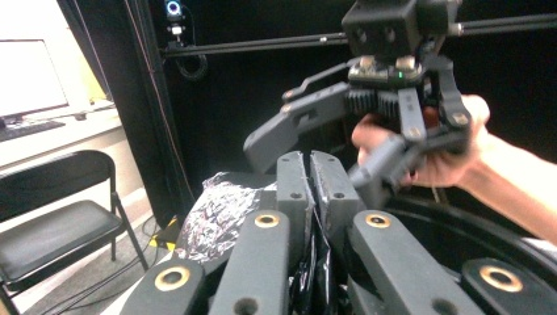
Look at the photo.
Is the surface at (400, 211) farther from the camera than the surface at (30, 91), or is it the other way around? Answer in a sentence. I think the surface at (30, 91).
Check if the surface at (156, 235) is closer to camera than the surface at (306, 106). No.
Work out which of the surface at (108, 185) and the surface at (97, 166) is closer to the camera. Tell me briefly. Closer: the surface at (97, 166)
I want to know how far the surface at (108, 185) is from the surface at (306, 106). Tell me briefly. ~166.1 cm
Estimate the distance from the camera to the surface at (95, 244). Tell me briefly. Estimated at 110.3 cm.
